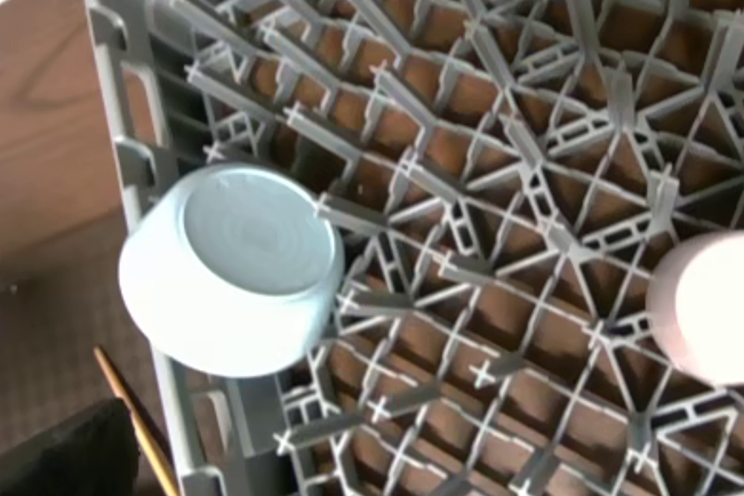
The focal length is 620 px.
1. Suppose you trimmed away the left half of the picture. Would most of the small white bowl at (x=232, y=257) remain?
no
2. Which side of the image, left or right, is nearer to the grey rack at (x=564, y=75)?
right
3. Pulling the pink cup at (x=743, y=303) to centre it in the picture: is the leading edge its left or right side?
left
